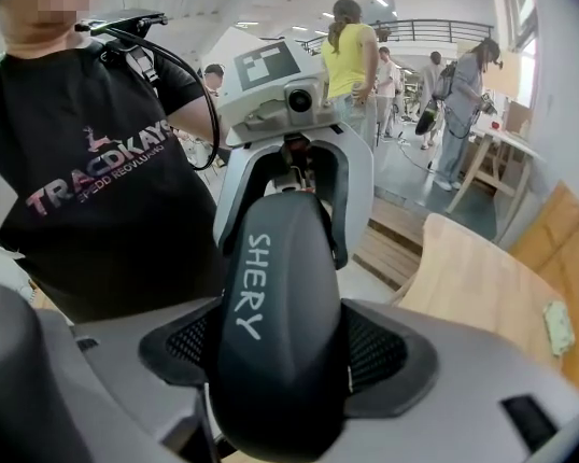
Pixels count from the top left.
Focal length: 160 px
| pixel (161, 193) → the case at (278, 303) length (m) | 0.23 |
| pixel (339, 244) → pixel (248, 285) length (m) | 0.06 |
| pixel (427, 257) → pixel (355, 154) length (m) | 0.51 |
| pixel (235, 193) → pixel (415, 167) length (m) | 2.40 |
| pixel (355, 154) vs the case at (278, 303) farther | pixel (355, 154) |
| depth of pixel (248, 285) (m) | 0.07 |
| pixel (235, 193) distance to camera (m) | 0.12 |
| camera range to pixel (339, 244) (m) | 0.10 |
